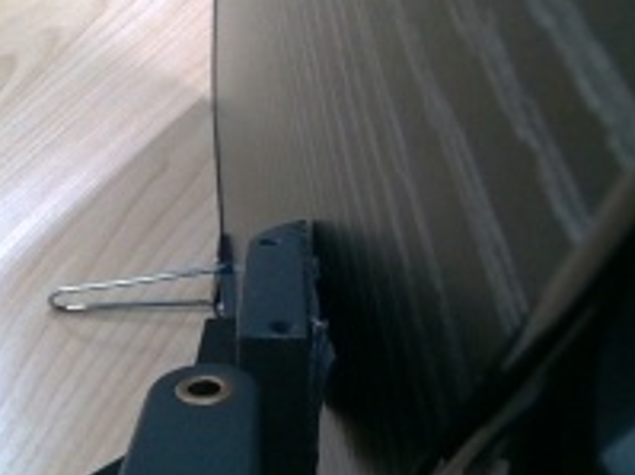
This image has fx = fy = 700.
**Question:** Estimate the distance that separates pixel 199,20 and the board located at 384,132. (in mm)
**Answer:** 381 mm

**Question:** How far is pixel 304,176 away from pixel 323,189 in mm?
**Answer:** 27 mm

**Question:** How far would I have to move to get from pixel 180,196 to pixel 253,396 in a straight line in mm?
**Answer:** 276 mm

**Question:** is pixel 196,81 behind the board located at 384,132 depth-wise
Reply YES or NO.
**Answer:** YES

